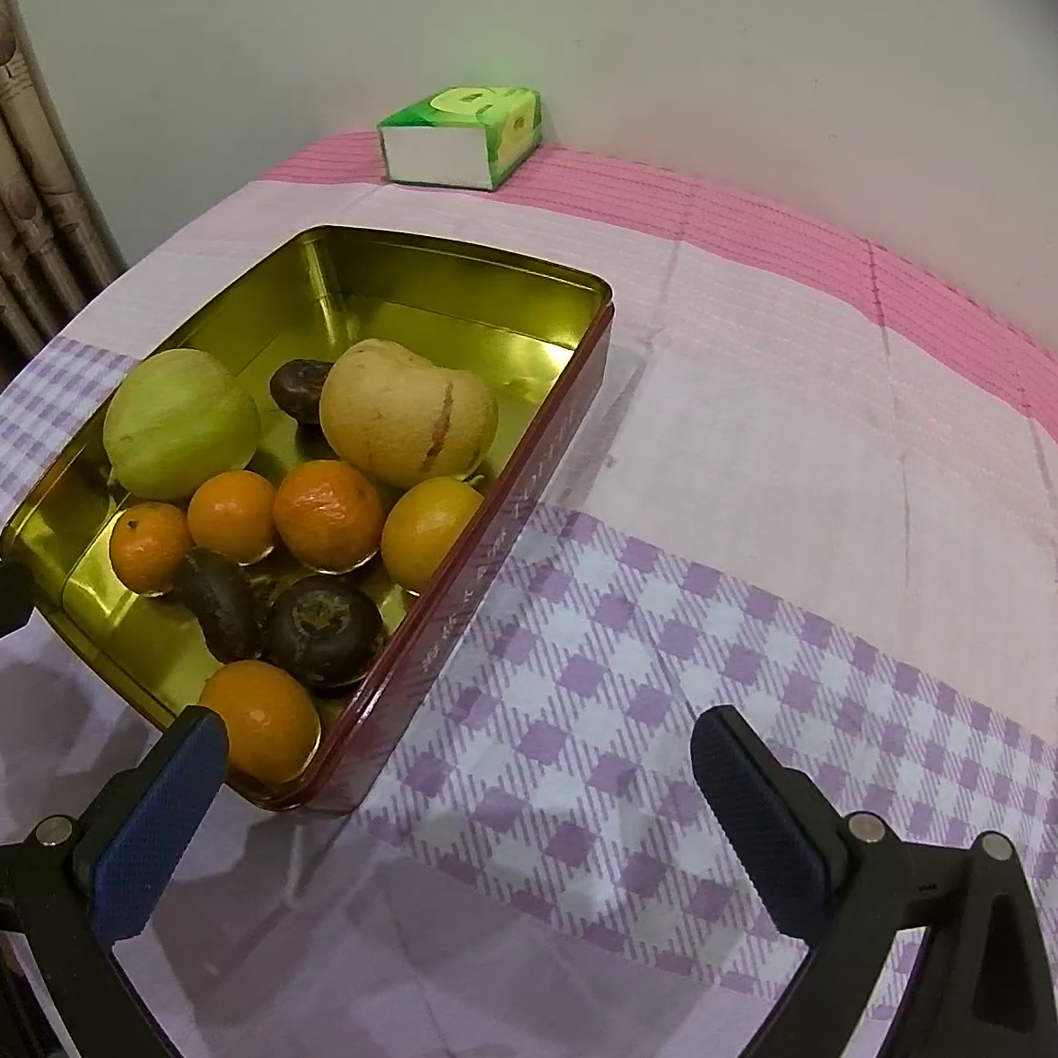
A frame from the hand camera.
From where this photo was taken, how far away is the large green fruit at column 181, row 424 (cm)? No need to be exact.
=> 18 cm.
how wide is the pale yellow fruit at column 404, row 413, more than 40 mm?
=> Yep.
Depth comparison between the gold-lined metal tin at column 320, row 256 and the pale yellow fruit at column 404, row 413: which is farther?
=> The gold-lined metal tin.
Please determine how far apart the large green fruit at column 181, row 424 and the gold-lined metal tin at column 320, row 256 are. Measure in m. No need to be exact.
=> 0.15 m.
